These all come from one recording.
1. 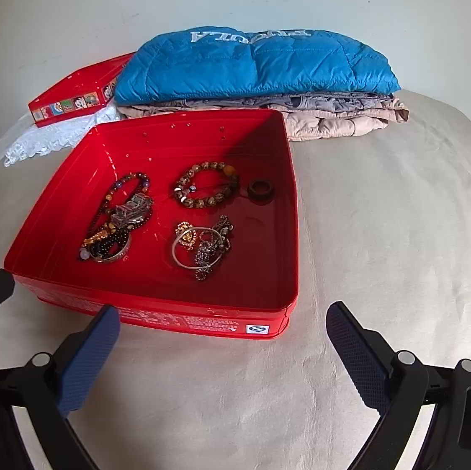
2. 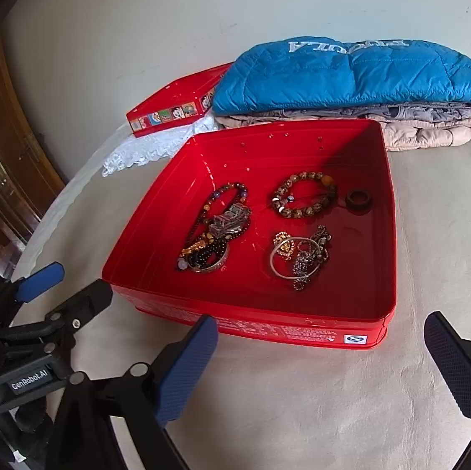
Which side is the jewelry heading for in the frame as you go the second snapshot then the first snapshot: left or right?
left
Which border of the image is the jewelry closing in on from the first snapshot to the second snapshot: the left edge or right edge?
right edge
